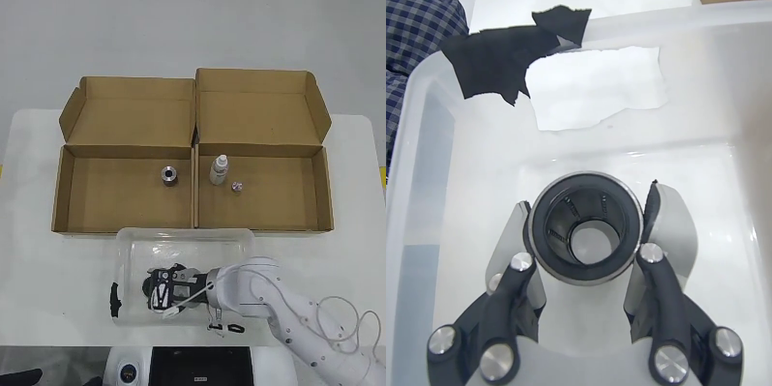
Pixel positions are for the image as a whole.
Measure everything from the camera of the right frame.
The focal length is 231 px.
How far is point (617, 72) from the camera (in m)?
0.11
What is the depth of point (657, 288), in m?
0.08
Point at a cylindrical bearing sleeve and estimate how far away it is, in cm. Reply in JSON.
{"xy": [583, 270], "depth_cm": 9.9}
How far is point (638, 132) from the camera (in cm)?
16.2
